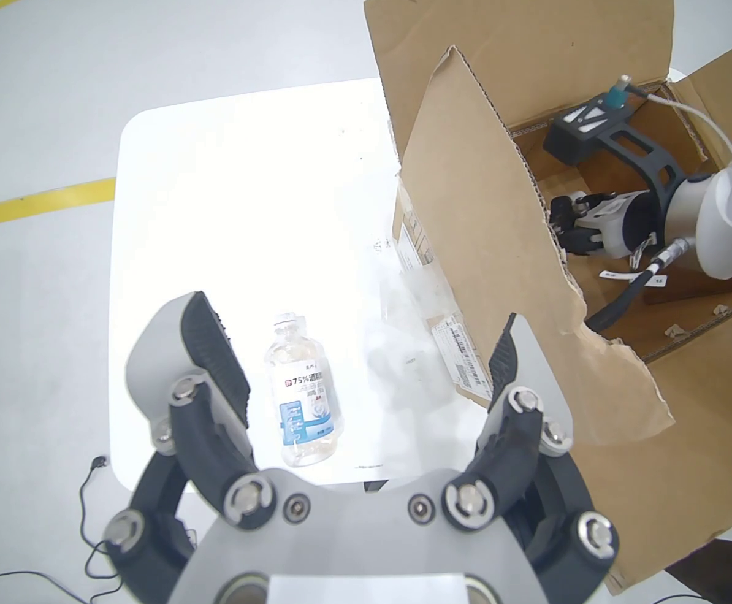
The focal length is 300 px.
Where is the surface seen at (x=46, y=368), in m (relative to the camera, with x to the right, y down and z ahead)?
(-1.217, 0.253, 1.012)

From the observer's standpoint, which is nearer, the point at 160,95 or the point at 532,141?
the point at 532,141

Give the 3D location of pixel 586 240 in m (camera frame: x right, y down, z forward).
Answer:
(0.219, -0.062, 0.286)

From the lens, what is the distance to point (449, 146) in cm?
18.8

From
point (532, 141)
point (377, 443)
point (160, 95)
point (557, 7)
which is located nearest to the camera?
point (557, 7)

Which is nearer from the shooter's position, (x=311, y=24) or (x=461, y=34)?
(x=461, y=34)

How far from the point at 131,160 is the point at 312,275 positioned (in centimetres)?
36.6

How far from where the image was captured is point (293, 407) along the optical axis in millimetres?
329

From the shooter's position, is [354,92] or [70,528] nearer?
[354,92]

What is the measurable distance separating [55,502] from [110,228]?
3.431ft

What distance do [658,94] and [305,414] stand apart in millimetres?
524

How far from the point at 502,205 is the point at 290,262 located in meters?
0.322

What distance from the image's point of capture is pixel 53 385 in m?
1.002

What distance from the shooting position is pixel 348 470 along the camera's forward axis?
1.247 feet

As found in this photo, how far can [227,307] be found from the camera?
416 millimetres

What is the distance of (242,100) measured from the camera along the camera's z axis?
0.468 metres

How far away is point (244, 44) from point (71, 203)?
3.325ft

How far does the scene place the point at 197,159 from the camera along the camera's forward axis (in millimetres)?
453

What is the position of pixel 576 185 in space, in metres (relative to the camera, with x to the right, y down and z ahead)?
(0.319, -0.176, 0.433)

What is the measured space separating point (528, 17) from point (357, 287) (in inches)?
12.77

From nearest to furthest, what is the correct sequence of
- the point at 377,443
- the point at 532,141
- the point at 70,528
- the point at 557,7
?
1. the point at 557,7
2. the point at 532,141
3. the point at 377,443
4. the point at 70,528

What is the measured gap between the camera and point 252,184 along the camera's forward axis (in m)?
0.445

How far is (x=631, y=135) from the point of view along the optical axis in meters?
0.227
